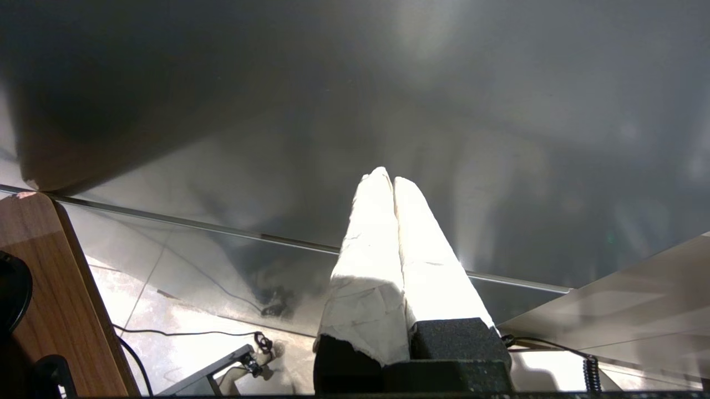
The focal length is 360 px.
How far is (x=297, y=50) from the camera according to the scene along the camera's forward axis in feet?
0.434
